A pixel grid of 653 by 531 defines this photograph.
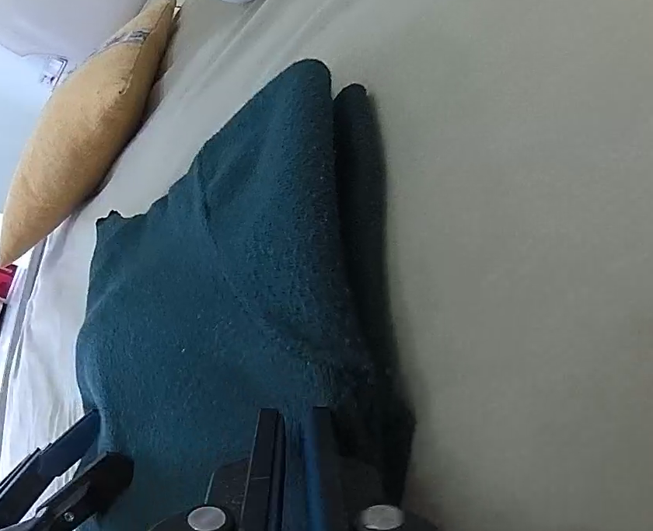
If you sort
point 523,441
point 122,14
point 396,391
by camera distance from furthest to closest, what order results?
point 122,14 > point 396,391 > point 523,441

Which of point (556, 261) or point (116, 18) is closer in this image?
point (556, 261)

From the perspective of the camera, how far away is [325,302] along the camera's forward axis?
0.14 meters

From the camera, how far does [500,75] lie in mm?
157

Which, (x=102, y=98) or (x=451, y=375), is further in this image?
(x=102, y=98)

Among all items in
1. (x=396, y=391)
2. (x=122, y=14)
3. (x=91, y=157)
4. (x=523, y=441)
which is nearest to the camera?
(x=523, y=441)

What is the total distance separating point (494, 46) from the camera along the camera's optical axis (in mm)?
163

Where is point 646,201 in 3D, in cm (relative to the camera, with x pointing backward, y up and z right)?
(-10.5, 1.8, 8.4)

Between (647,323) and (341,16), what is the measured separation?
235mm

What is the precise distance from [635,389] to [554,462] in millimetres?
27

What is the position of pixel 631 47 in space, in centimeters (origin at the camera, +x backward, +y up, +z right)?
(-11.8, 7.1, 9.7)

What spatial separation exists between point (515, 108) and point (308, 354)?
106 mm

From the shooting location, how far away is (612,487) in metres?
0.09

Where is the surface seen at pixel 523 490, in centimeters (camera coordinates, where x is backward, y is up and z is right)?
(-10.3, -5.5, 5.0)

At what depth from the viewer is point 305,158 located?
17.6 centimetres

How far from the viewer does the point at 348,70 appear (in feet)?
0.75

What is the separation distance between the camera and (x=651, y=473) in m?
0.08

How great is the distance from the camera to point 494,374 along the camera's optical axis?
12.2cm

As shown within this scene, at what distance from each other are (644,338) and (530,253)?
42 millimetres

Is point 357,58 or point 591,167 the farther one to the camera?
point 357,58

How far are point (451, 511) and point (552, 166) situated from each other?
0.10m

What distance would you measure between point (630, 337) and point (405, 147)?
0.362 ft

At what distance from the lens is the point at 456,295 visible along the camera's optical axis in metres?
0.14
